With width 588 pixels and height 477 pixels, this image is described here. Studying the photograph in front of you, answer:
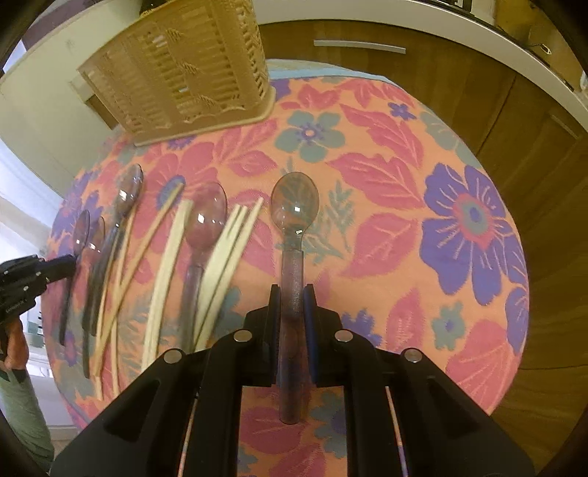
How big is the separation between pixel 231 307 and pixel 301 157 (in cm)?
12.4

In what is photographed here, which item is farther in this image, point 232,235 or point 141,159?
point 141,159

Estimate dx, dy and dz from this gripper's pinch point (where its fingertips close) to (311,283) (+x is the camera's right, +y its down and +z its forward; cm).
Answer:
(1.0, -0.9, 0.7)

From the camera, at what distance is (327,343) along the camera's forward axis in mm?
75

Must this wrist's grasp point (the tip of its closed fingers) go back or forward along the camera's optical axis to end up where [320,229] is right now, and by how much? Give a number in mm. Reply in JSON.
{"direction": "forward", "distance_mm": 19}

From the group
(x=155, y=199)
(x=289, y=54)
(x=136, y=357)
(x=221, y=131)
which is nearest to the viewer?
(x=136, y=357)

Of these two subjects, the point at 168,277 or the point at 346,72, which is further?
the point at 346,72

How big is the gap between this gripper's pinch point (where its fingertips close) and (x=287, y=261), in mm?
25

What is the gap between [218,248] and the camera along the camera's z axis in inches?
5.88

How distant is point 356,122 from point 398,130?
0.040 meters

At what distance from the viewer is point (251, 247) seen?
0.492 ft

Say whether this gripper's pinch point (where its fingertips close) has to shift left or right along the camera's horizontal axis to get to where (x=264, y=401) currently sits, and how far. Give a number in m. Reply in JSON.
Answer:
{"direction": "left", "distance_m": 0.018}

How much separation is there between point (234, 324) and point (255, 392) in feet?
0.151

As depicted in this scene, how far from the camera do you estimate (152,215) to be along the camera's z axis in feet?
0.574

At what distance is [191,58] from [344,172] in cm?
15.9

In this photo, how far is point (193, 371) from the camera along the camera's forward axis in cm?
6.3

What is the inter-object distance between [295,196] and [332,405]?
13.5 centimetres

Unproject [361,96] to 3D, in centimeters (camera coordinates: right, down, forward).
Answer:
(7.3, -15.1, 19.7)

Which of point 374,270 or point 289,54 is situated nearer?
point 374,270

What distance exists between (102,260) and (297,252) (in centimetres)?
19.3

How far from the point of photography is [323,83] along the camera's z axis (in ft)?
0.699

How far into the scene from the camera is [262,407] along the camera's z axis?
11.0cm

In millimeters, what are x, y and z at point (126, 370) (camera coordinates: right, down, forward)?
(-138, 110, 125)

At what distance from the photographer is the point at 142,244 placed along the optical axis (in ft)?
0.528

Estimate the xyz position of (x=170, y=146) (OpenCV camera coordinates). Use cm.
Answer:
(-13.6, -10.2, 20.9)

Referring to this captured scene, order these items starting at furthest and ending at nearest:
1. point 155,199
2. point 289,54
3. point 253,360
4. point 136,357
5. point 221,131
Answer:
point 289,54 > point 221,131 > point 155,199 > point 136,357 > point 253,360

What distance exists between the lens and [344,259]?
13.9cm
